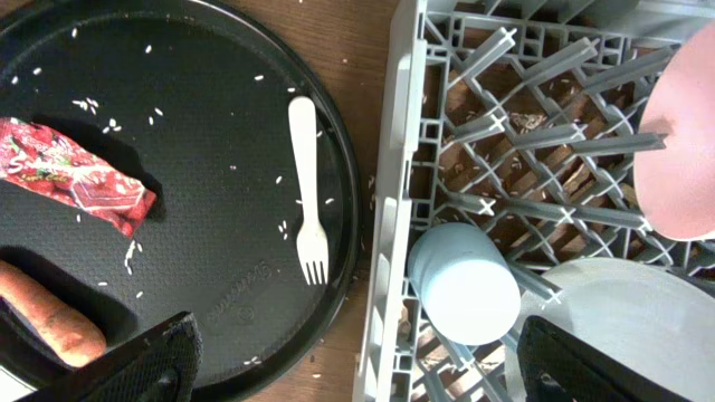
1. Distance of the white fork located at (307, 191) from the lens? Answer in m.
0.31 metres
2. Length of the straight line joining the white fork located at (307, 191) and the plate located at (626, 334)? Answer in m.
0.26 metres
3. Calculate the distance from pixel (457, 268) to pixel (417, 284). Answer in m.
0.04 metres
